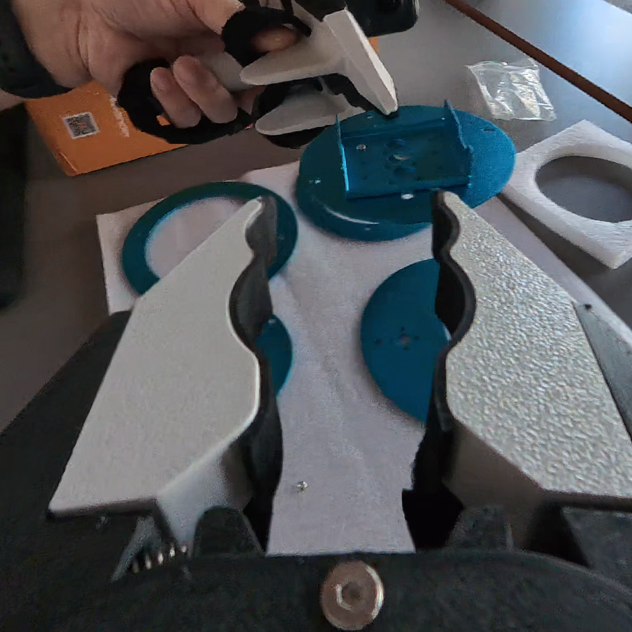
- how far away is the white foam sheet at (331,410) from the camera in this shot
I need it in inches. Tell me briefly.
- Roughly 10.9 in from the viewpoint.
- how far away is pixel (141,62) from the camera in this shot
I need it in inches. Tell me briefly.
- Roughly 10.5 in from the viewpoint.
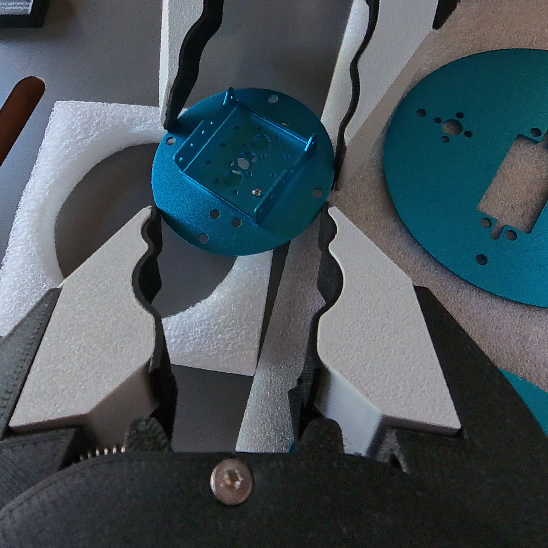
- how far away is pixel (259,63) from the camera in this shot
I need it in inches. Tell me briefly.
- Roughly 6.9 in from the viewpoint.
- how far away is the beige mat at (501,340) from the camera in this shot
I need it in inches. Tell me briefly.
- Roughly 5.7 in from the viewpoint.
